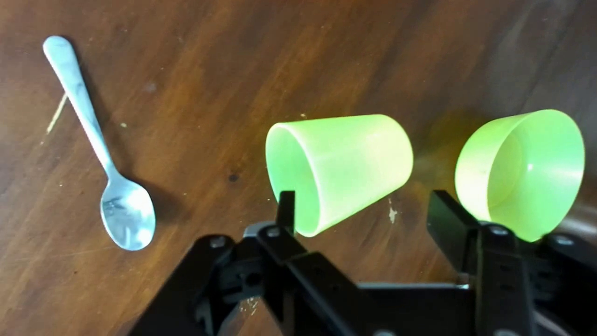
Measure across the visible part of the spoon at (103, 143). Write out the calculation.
Physical span ≈ 13.5 cm
Edges: (68, 41), (140, 249)
Span in pixels = sqrt((140 - 68)^2 + (249 - 41)^2) = 220 px
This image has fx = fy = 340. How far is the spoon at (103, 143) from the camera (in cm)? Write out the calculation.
Distance from the camera = focal length * physical span / span in pixels = 340 * 13.5 / 220 = 20.9 cm
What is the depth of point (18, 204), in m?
0.21
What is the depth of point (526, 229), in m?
0.32
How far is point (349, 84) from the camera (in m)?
0.27
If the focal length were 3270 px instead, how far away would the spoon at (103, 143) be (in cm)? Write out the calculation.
Distance from the camera = focal length * physical span / span in pixels = 3270 * 13.5 / 220 = 200.7 cm
